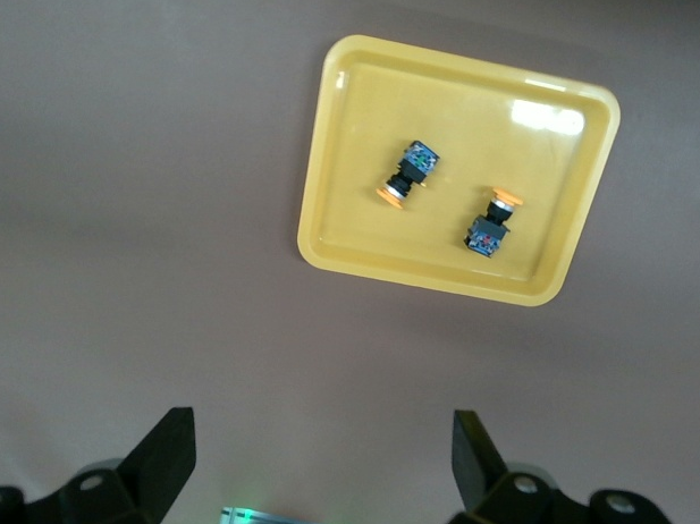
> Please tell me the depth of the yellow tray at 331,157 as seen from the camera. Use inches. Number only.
20.6
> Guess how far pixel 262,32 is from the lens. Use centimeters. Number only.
48.2
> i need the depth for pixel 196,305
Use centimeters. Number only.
58.9
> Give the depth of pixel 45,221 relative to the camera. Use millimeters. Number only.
555
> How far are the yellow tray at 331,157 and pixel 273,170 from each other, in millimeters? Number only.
72
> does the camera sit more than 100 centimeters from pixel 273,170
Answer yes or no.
No
